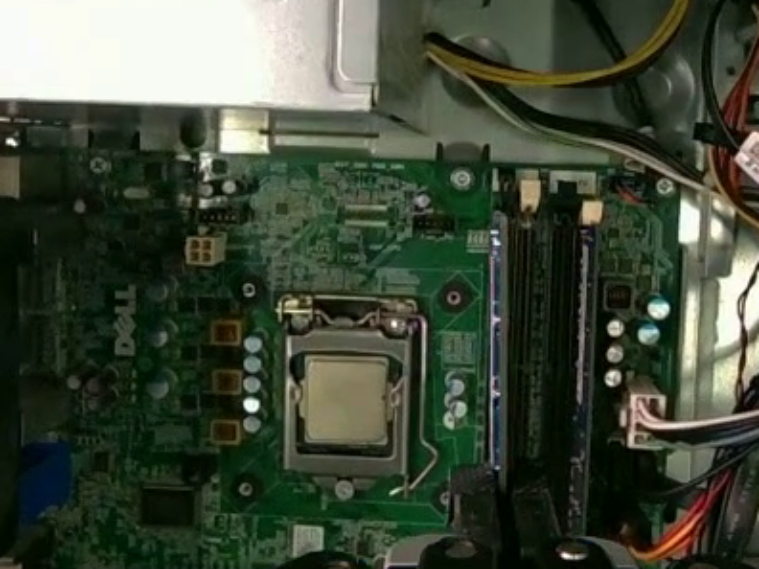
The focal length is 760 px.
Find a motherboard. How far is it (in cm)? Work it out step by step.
Pixel: (286, 340)
Endpoints: (54, 374), (621, 390)
Apparent size = sqrt((621 - 54)^2 + (390 - 374)^2) = 567 px
True size ≈ 20.8 cm
Distance = focal length * true size / apparent size = 760 * 20.8 / 567 = 27.9 cm
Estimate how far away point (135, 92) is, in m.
0.133
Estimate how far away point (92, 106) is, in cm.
14.0
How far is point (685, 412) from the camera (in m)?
0.284
